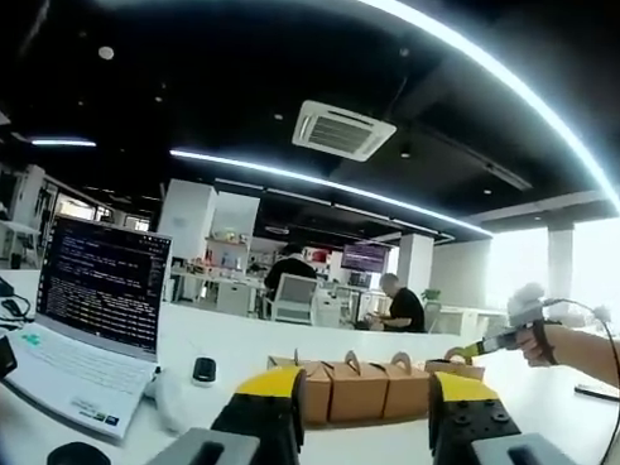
The black mouse at pixel (x=202, y=369) and the spot at (x=255, y=164) sit about 4.0 m from each other.
Measured from the camera, the spot at (x=255, y=164) is 4.2 m away.
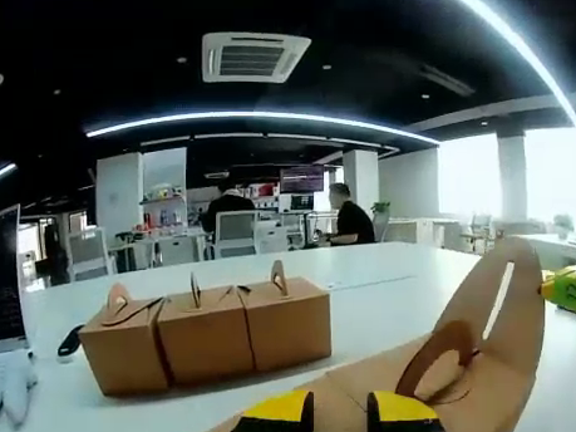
The opened brown paper box at pixel (x=464, y=374) and the spot at (x=309, y=103) sit about 4.4 m from each other.
Measured from the camera, the opened brown paper box at pixel (x=464, y=374) is 0.1 m away.
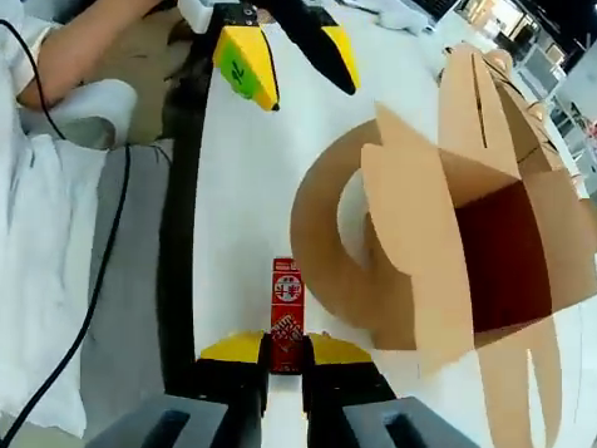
The white worktop at pixel (x=243, y=183) and the small red printed carton at pixel (x=287, y=316) sit about 0.1 m from each other.
Measured from the camera, the small red printed carton at pixel (x=287, y=316) is 0.1 m away.
